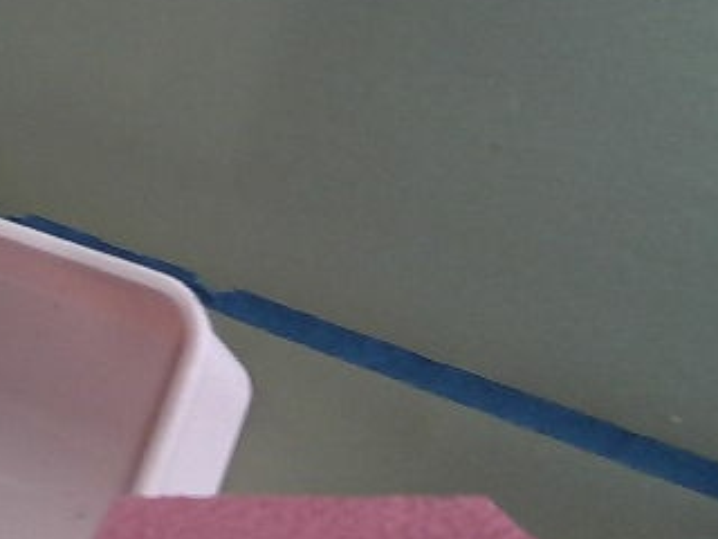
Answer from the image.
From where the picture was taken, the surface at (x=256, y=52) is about 35.4 centimetres away.
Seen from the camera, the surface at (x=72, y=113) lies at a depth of 35.8 centimetres.
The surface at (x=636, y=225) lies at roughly 33.0 centimetres from the camera.
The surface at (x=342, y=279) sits 33.7 centimetres from the camera.
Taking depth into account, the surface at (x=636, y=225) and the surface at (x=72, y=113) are 19.2 centimetres apart.
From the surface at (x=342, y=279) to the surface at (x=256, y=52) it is 8.5 centimetres.
